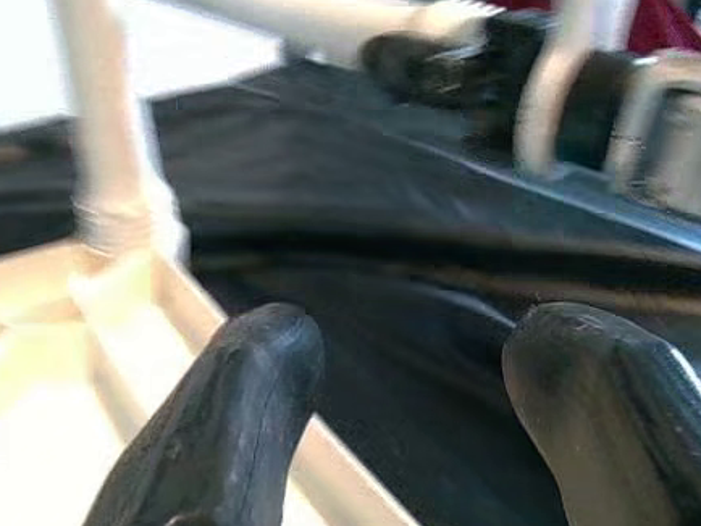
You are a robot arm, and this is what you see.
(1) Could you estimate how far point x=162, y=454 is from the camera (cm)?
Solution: Estimated at 6.4 cm.
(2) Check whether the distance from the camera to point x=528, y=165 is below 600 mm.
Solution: yes
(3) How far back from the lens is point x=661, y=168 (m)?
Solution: It's 0.237 m away.
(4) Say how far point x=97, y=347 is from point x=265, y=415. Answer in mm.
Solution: My estimate is 243 mm.
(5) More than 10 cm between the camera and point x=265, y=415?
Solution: no
